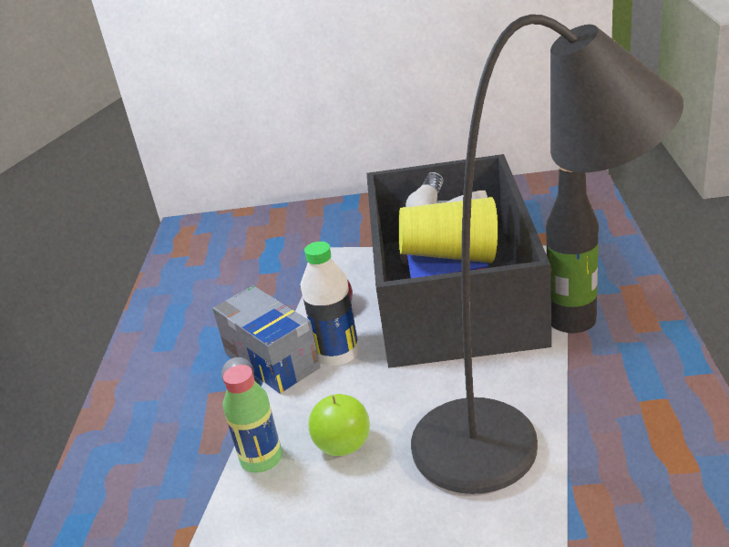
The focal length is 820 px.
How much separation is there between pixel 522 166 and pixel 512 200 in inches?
12.53

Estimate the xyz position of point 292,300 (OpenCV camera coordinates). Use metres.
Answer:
(-0.101, 0.038, 1.160)

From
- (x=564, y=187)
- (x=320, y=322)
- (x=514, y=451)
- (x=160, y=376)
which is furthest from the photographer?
(x=160, y=376)

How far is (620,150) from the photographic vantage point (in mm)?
661

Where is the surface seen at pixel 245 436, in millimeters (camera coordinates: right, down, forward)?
(-124, 170, 859)

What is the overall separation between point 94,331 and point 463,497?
1666mm

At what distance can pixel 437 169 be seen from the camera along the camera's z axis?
1183 mm

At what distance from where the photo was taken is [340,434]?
856mm

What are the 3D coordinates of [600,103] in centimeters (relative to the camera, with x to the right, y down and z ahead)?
(18.7, -13.5, 65.2)

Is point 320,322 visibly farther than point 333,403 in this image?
Yes

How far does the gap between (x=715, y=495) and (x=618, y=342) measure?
0.245 m

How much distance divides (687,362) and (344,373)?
0.401m

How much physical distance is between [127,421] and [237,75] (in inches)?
23.32

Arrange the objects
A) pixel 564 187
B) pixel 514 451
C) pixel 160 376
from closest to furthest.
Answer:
1. pixel 514 451
2. pixel 564 187
3. pixel 160 376

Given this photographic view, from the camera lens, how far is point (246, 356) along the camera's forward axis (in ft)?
3.350

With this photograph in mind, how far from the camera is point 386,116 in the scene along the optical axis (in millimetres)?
1344

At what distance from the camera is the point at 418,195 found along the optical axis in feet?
3.634

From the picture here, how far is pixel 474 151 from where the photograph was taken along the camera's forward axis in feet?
2.259

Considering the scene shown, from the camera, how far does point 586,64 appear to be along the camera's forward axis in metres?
0.645

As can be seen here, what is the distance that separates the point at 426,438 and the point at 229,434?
9.21 inches

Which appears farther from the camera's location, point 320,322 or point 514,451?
point 320,322

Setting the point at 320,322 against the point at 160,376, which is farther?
the point at 160,376

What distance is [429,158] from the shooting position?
138.5 cm
